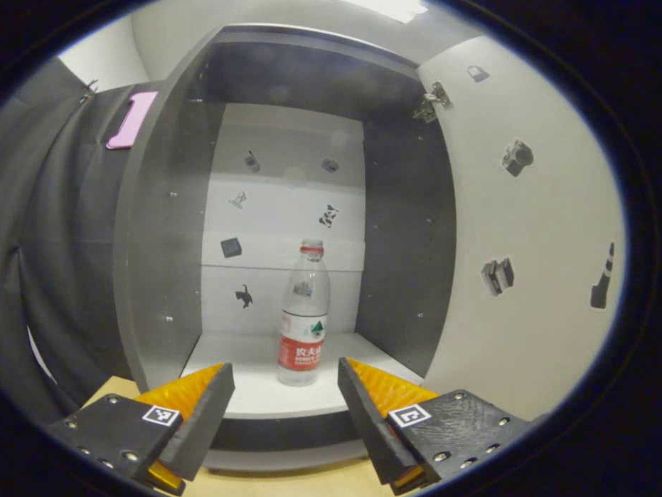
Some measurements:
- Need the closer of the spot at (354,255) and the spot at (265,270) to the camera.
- The spot at (265,270)
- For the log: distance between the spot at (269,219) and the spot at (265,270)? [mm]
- 112 mm
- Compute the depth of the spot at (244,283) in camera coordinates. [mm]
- 403 mm
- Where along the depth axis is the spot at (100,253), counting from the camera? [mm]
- 409 mm
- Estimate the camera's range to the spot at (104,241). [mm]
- 418 mm
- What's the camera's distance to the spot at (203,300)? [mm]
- 366 mm
